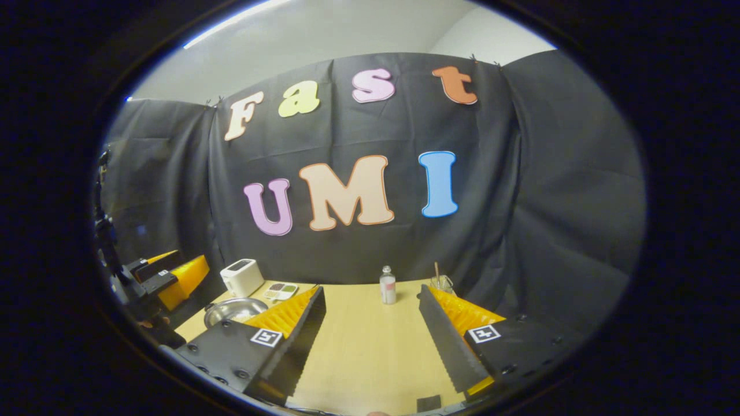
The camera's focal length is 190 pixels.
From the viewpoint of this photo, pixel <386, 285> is 641mm away.
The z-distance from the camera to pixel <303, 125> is 704mm.
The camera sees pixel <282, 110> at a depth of 693mm.
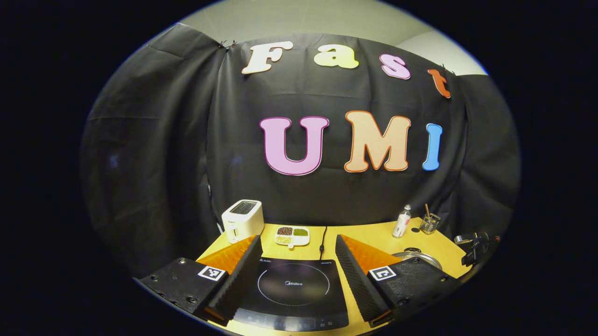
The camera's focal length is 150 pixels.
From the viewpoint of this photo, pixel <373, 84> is 540mm away.
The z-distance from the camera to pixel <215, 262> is 74mm.
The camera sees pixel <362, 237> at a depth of 566mm.
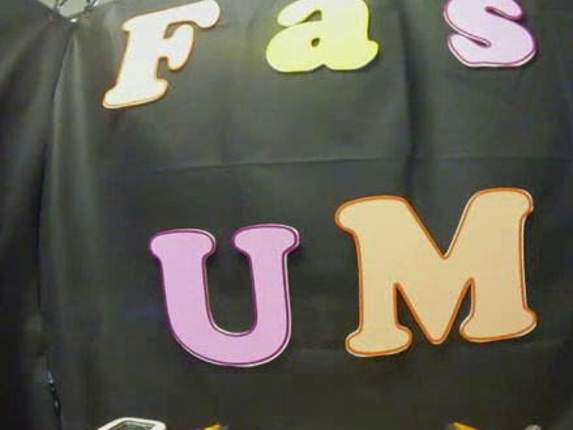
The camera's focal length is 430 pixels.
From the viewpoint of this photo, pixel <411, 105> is 713mm away.
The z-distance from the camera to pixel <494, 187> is 656mm.
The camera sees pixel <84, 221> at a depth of 855mm.
